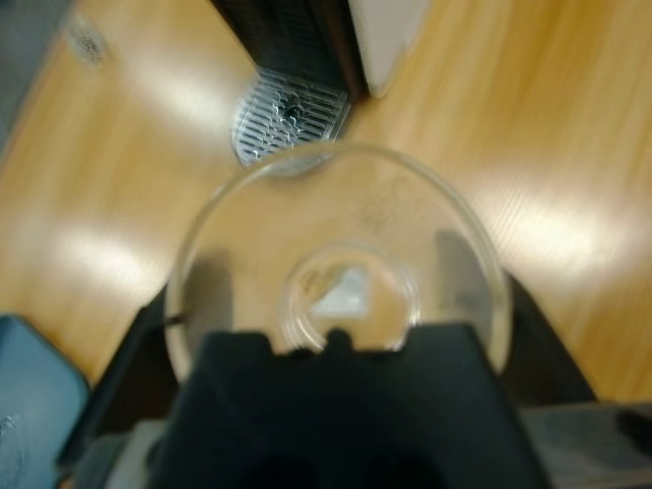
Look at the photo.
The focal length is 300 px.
A straight line from the surface at (563,290) to the surface at (84,76) would be 51.4 centimetres long.
The straight-line distance between the surface at (73,364) and the surface at (400,101) is 38.0 centimetres.
Subtracting the depth of the surface at (496,79) from that of the surface at (6,248) gives 11.0 centimetres.
The camera is separated from the surface at (400,101) by 24.0 centimetres.
Checking the surface at (73,364) against the surface at (84,76), the one with less depth is the surface at (73,364).
Measured from the camera, the surface at (77,60) sits behind the surface at (563,290) by 14.9 centimetres.
